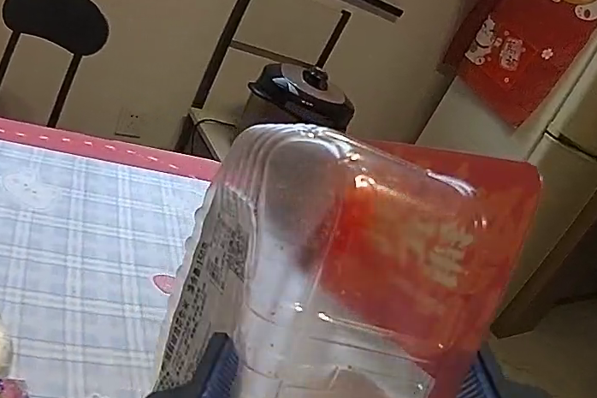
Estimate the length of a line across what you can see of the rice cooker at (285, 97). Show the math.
Physical size ~ 25.1 cm
Endpoints: (248, 98), (345, 96)
Apparent size = sqrt((345 - 248)**2 + (98 - 96)**2) = 97 px
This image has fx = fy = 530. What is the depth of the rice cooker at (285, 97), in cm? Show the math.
Distance = focal length * physical size / apparent size = 530 * 25.1 / 97 = 137.1 cm
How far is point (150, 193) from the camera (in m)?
0.553
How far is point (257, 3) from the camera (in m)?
1.423
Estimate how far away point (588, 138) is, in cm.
155.0
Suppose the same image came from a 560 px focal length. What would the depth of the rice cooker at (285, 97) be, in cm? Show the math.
Distance = focal length * physical size / apparent size = 560 * 25.1 / 97 = 144.9 cm
